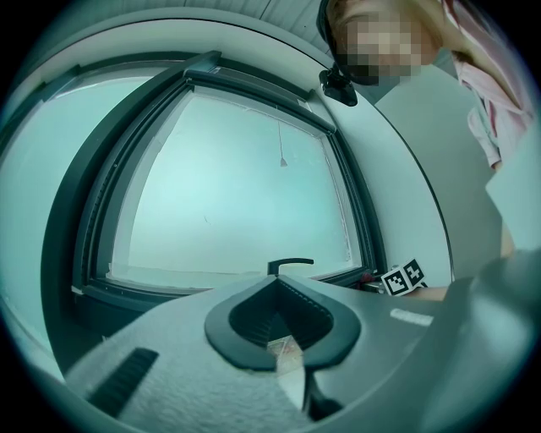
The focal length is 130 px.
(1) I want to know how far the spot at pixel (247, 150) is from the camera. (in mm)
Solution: 415
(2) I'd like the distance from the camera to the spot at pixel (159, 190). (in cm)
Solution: 25.3
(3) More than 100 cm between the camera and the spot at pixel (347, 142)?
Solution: No.
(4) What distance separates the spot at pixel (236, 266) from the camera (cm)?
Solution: 28.2
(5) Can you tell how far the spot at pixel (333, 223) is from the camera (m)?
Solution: 0.496
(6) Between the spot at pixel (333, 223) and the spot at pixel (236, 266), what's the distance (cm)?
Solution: 40.6
